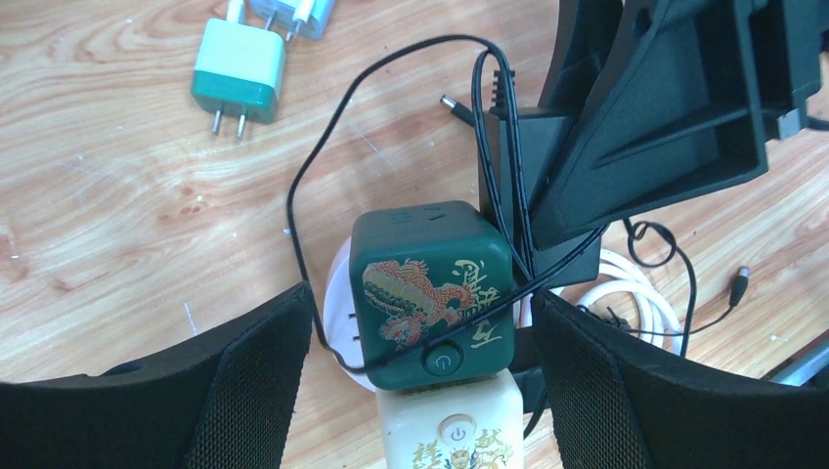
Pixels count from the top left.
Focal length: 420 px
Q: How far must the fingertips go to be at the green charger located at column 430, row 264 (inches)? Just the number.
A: 0.6
